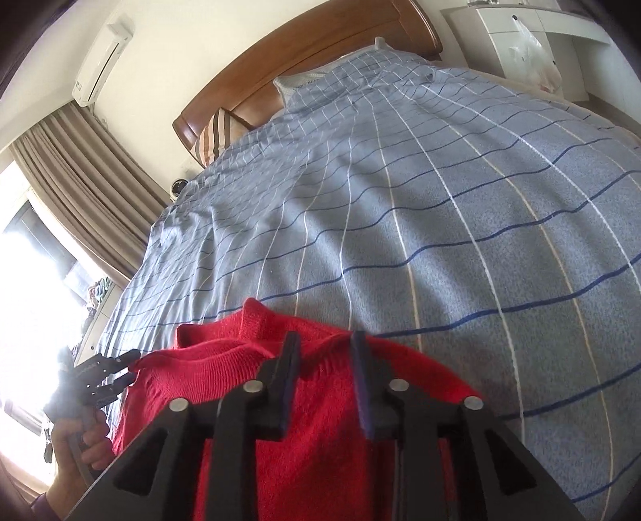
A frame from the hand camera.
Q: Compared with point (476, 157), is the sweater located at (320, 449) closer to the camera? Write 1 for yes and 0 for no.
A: 1
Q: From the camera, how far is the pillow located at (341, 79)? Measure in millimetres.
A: 863 millimetres
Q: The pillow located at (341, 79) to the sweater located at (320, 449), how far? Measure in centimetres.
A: 116.7 centimetres
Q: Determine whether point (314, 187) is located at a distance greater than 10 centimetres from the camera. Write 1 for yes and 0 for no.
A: 1
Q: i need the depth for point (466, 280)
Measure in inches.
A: 4.5 inches
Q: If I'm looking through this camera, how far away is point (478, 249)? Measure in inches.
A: 4.8 inches
